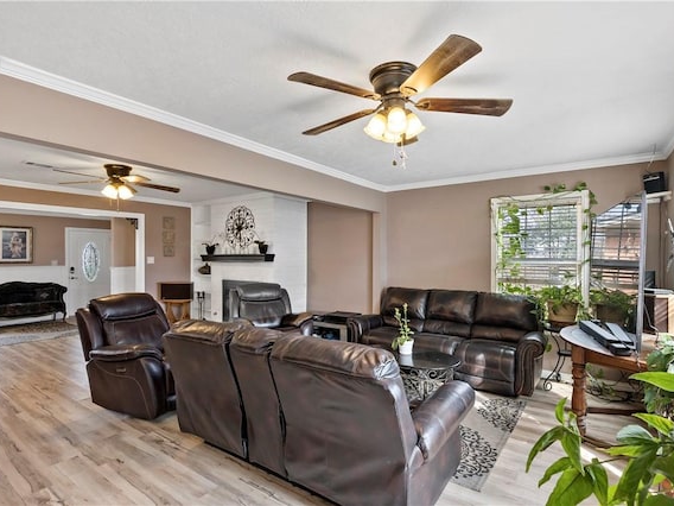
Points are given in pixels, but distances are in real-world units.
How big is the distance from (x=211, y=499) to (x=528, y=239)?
4.24m

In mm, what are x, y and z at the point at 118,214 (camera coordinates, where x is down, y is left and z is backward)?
(-687, 3897, -6646)

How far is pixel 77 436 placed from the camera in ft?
9.53

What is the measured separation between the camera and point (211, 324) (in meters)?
2.41

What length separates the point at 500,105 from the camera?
2056 millimetres

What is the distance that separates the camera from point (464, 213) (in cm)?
501

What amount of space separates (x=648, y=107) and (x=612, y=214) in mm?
803

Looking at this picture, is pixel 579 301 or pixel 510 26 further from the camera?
pixel 579 301

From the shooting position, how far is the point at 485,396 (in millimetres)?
3701

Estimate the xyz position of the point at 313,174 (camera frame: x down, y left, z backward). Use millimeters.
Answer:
(-929, 269, -4342)

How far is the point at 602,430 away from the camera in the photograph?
9.71 ft

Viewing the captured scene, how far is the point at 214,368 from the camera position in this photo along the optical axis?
2362mm

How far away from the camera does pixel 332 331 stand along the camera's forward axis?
219 inches

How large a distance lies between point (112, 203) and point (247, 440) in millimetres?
5792

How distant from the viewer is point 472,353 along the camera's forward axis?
12.6ft

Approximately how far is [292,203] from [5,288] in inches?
242

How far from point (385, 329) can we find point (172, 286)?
445cm

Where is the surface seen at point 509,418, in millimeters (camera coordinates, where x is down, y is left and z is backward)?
(1445, -1508, -3185)

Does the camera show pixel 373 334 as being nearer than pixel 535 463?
No

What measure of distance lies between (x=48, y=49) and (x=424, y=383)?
11.9 ft

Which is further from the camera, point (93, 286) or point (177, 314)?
point (93, 286)

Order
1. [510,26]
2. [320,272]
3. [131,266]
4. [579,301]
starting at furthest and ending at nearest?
[131,266], [320,272], [579,301], [510,26]

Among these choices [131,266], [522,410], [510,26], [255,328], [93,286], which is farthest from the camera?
[93,286]
